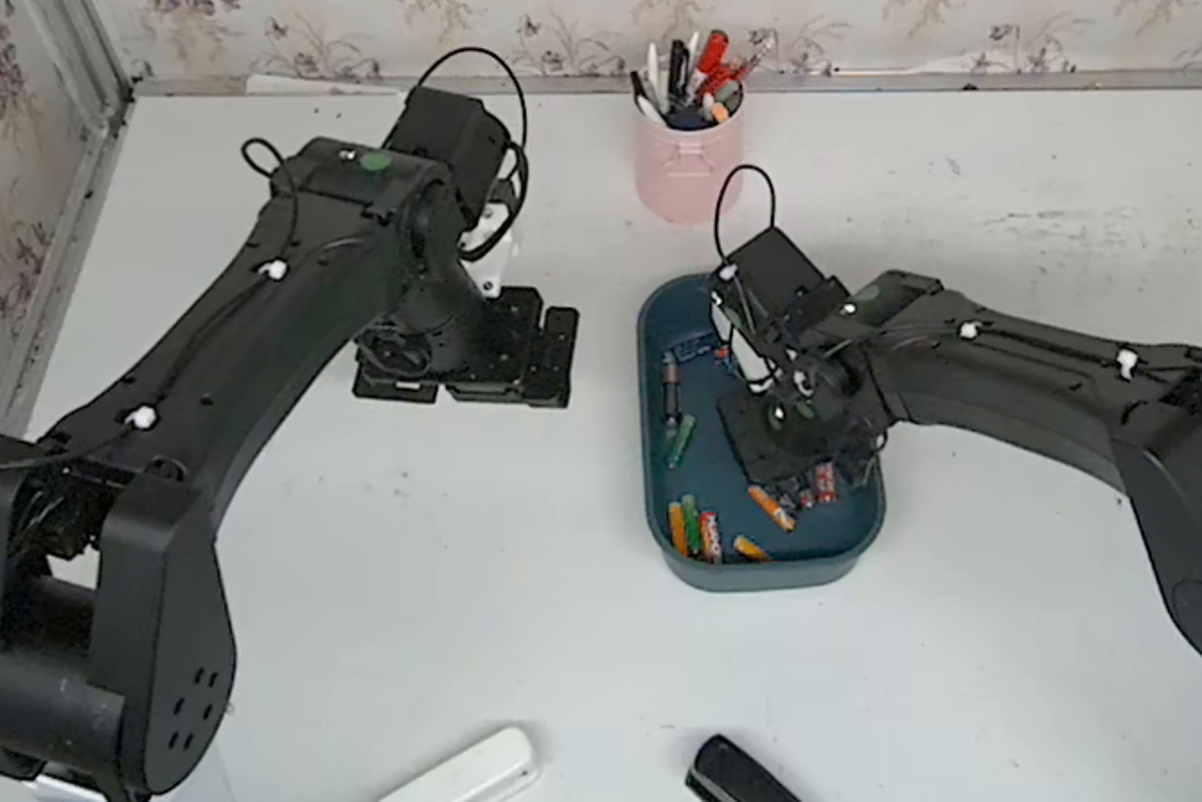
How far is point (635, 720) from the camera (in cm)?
86.0
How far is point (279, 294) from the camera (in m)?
0.56
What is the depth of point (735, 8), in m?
1.21
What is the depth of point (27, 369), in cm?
109.0
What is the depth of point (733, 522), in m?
0.94
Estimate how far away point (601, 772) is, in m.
0.83
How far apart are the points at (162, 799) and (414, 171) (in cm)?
29.0
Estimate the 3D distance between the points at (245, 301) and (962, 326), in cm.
35.1
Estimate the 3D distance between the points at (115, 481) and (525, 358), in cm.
31.8
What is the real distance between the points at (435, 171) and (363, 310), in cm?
8.1
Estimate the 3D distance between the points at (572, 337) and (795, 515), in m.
0.25
